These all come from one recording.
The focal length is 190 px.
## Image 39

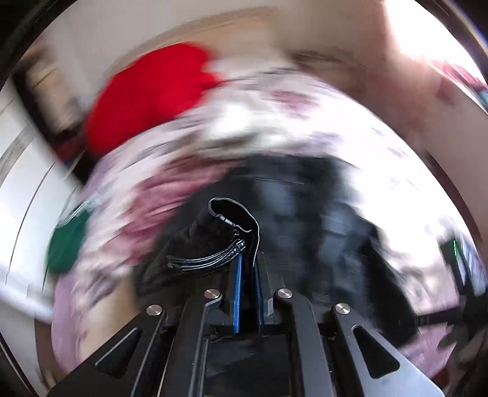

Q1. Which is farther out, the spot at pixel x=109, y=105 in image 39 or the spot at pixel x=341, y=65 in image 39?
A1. The spot at pixel x=341, y=65 in image 39

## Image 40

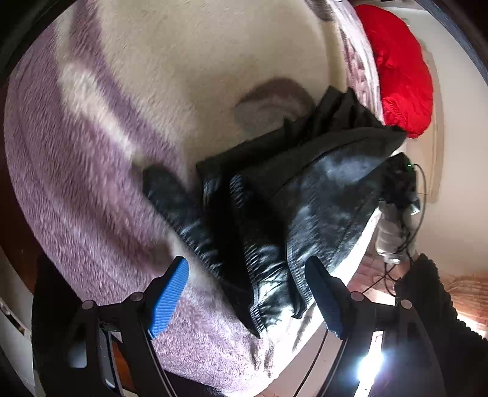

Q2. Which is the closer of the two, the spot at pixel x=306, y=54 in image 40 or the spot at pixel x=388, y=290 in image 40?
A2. The spot at pixel x=306, y=54 in image 40

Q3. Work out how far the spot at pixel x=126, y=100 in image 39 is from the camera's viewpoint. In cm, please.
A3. Roughly 85.6cm

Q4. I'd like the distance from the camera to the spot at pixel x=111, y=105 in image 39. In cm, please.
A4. Roughly 87.6cm

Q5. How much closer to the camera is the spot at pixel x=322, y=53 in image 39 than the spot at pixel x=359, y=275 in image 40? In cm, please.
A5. 33.5cm

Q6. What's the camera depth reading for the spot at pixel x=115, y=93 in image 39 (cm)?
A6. Roughly 88.9cm

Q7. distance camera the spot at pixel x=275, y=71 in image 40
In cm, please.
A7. Roughly 16.9cm

